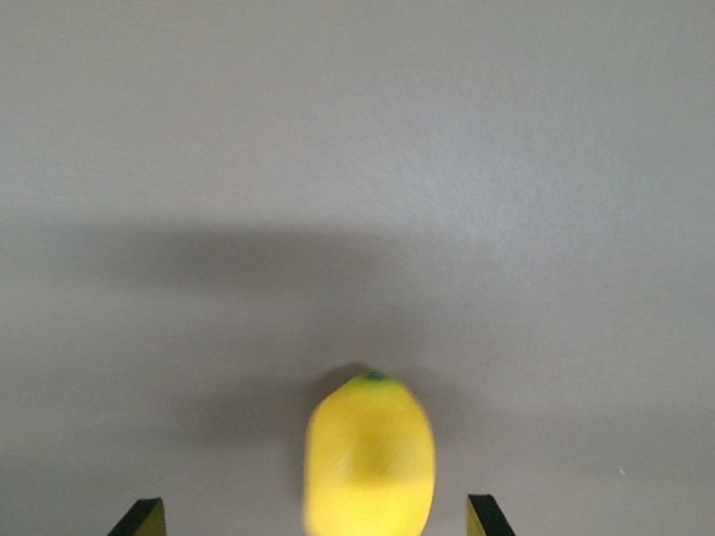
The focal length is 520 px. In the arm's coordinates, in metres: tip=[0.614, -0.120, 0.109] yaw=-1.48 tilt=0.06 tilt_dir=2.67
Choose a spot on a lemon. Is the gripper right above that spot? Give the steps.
Lemon: pixel (371, 466)
Where the gripper would land: (325, 450)
Error right in the picture ~ 0.019 m
Error up in the picture ~ -0.006 m
Picture right, in the arm's axes = (cos(yaw), sin(yaw)) = (cos(-1.48), sin(-1.48)) = (0.091, -0.996)
Picture up, in the arm's axes = (-sin(yaw), cos(yaw)) = (0.996, 0.091)
Move = error right * picture right + error up * picture up = 0.019 * (0.091, -0.996) + (-0.006) * (0.996, 0.091) = (-0.004, -0.019) m
New position = tip + move = (0.614, -0.120) + (-0.004, -0.019) = (0.610, -0.139) m
Length of the move = sqrt((-0.004)**2 + (-0.019)**2) = 0.019 m
Lined up (within 0.02 m)? 0.019 < 0.02, so yes
